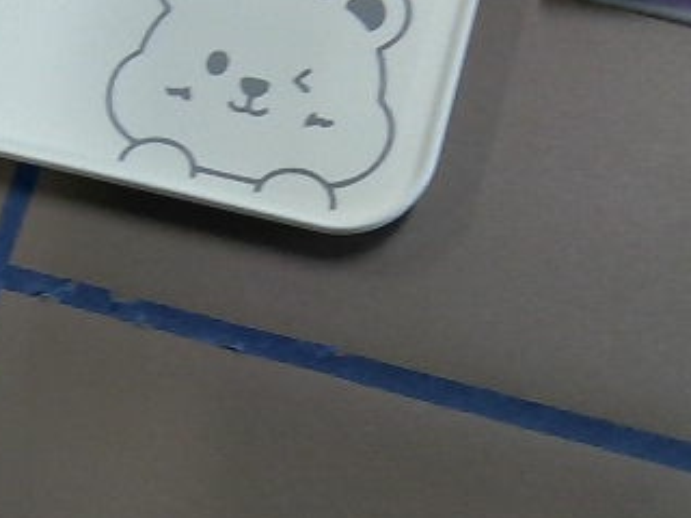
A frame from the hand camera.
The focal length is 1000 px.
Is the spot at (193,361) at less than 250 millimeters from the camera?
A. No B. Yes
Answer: A
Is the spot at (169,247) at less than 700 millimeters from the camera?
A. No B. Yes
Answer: B
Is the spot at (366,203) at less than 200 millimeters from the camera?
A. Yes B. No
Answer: B
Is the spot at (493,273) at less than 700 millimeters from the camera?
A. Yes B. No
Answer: A
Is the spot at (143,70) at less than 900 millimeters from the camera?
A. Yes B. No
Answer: A
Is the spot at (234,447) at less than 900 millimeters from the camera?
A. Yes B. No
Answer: A
